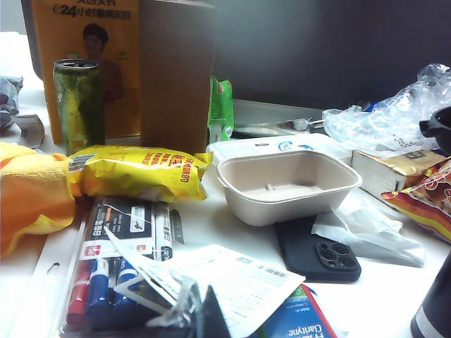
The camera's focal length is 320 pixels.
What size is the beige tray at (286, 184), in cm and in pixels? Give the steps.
Real size: about 18.3 cm
Edges: (225, 195), (360, 175)
Size in the image = sqrt((360 - 225)^2 + (195 - 175)^2) = 136 px
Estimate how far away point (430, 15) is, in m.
0.63
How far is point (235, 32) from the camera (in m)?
0.66
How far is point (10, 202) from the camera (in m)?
0.29
